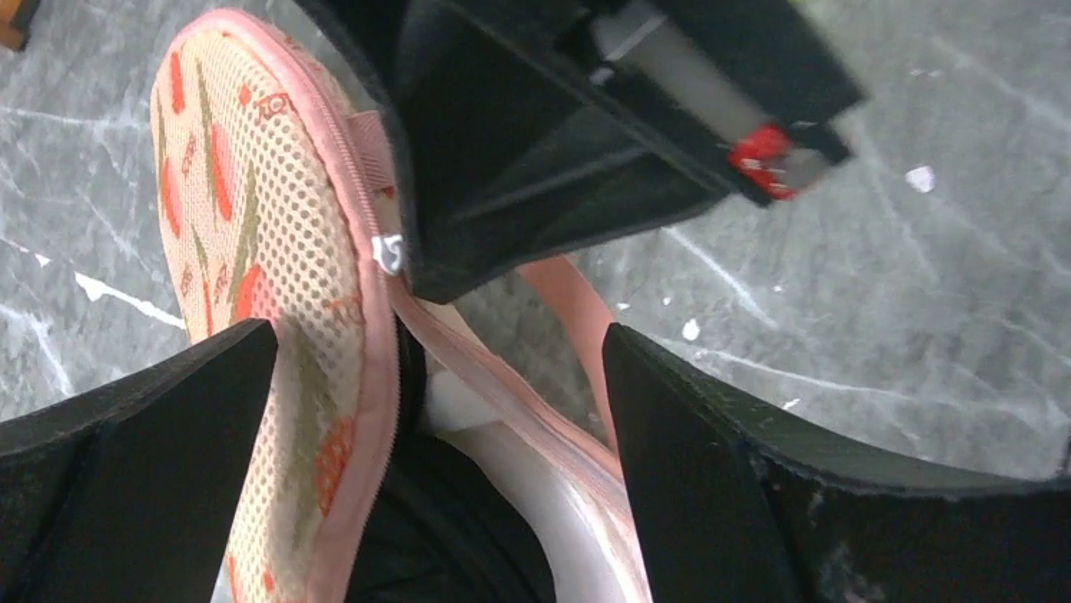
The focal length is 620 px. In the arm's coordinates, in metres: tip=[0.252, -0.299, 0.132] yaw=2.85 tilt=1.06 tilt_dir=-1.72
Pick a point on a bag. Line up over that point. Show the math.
Bag: pixel (279, 222)
Going straight down, the gripper lands at: (448, 337)
Offset right in the image: about -0.041 m
Offset up in the image: about 0.028 m
Image right, in the arm's axes = (cos(yaw), sin(yaw)) = (cos(2.85), sin(2.85)) = (-0.958, 0.287)
Image up, in the arm's axes = (-sin(yaw), cos(yaw)) = (-0.287, -0.958)
Move = offset right * image right + offset up * image up = -0.041 * (-0.958, 0.287) + 0.028 * (-0.287, -0.958) = (0.031, -0.039) m
Target = tip + move = (0.252, -0.299) + (0.031, -0.039) = (0.283, -0.338) m
Length of the move = sqrt(0.031^2 + (-0.039)^2) = 0.050 m
Already lined up (within 0.02 m)? 0.050 >= 0.02, so no
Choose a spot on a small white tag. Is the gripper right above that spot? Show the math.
Small white tag: pixel (385, 244)
Going straight down, the gripper lands at: (448, 337)
Offset right in the image: about -0.012 m
Offset up in the image: about 0.022 m
Image right, in the arm's axes = (cos(yaw), sin(yaw)) = (cos(2.85), sin(2.85)) = (-0.958, 0.287)
Image up, in the arm's axes = (-sin(yaw), cos(yaw)) = (-0.287, -0.958)
Move = offset right * image right + offset up * image up = -0.012 * (-0.958, 0.287) + 0.022 * (-0.287, -0.958) = (0.005, -0.025) m
Target = tip + move = (0.252, -0.299) + (0.005, -0.025) = (0.257, -0.324) m
Length of the move = sqrt(0.005^2 + (-0.025)^2) = 0.025 m
Lined up (within 0.02 m)? 0.025 >= 0.02, so no
